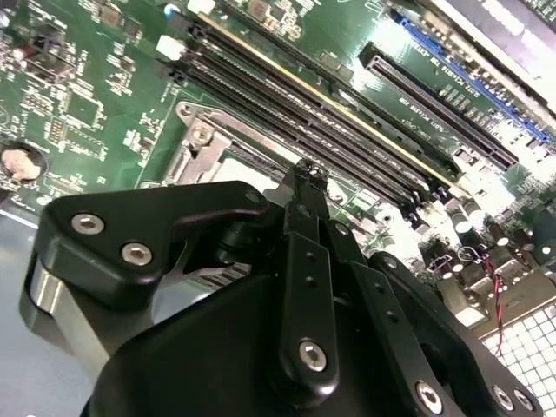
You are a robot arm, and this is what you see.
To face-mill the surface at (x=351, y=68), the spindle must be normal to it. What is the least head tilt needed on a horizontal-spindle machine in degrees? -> 90°
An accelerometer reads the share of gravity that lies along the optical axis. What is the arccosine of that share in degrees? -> 36°
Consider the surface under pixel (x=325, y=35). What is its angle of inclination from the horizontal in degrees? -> 3°
